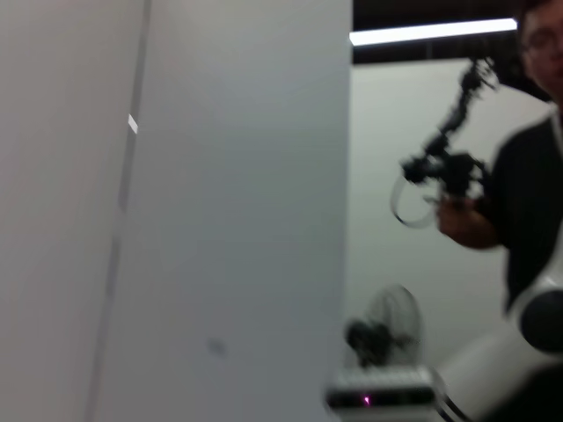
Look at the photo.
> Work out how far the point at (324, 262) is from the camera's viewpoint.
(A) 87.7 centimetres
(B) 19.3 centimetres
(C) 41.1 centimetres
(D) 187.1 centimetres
A
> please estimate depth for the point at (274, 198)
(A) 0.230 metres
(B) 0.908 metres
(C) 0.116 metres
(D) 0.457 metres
B
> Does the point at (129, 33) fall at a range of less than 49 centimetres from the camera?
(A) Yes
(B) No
B
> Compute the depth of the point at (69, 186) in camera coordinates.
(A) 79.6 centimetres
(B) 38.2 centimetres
A
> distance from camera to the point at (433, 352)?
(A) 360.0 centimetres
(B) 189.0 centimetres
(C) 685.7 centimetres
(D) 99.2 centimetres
B
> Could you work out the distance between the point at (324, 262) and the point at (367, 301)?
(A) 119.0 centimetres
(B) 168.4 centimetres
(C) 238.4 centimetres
A
